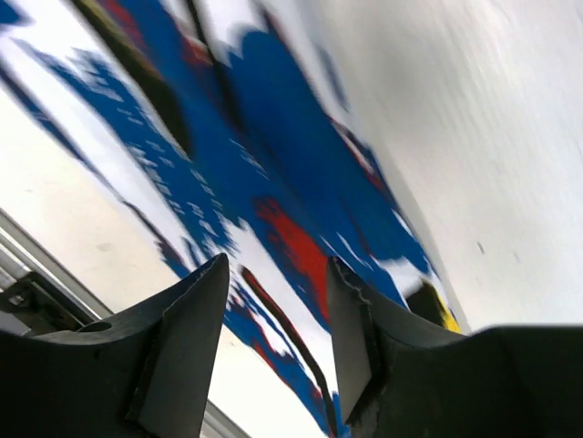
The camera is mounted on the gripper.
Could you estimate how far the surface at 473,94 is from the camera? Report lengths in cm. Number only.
17.0
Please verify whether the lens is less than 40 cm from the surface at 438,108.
yes
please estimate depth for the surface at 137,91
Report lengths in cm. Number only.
20.4
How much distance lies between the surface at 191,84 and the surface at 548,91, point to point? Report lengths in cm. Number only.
17.8
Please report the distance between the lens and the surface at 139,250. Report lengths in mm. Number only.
275
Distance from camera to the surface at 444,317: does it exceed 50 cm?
no
